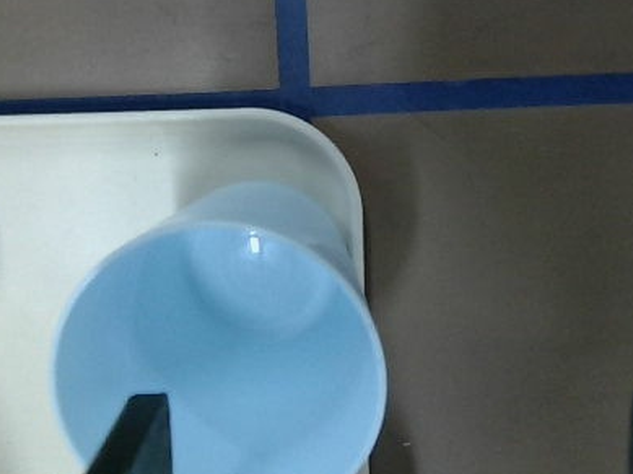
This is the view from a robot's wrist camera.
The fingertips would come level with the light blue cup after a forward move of 9 centimeters.
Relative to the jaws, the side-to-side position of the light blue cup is 5 centimeters left.
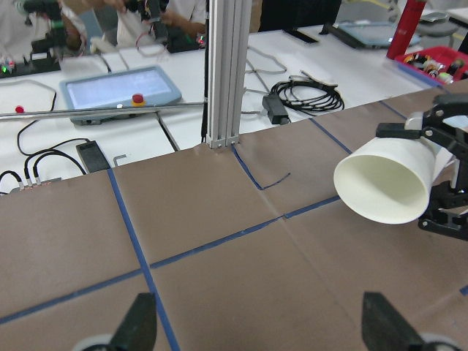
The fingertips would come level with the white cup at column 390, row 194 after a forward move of 31 centimeters.
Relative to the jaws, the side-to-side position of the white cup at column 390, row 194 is 20 centimeters right.
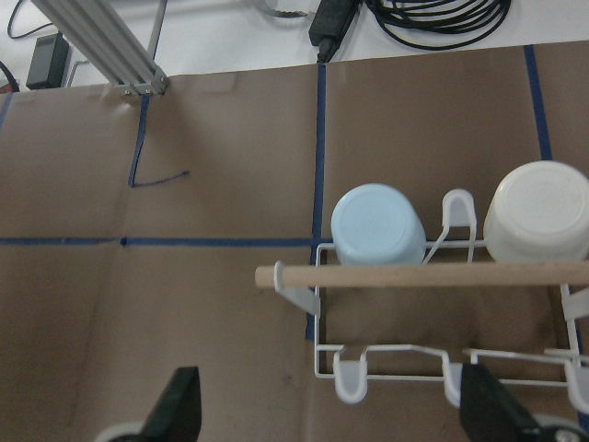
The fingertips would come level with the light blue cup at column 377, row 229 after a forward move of 14 centimeters.
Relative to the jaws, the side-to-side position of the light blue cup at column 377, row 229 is 4 centimeters right.
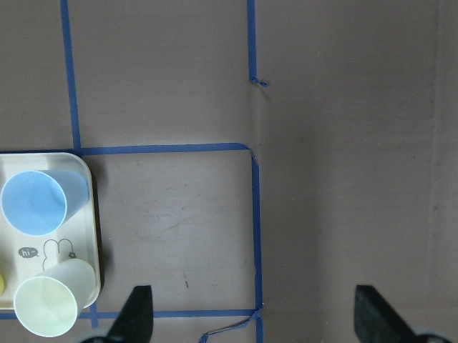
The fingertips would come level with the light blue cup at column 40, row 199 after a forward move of 27 centimeters.
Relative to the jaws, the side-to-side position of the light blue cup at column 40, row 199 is 26 centimeters left.
